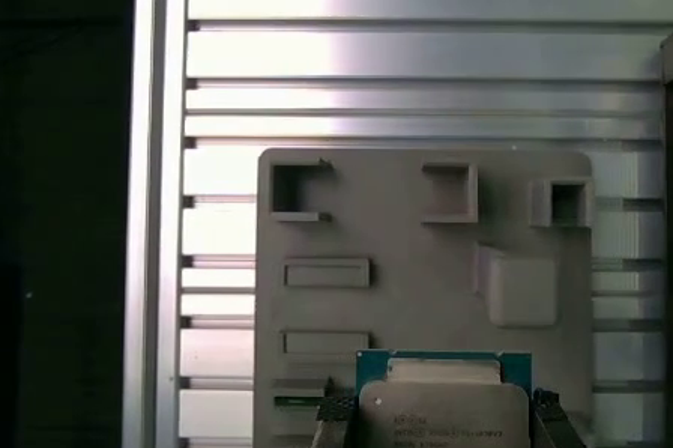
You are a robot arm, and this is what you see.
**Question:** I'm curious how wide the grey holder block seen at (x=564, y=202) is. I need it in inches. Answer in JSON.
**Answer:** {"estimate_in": 1.6}

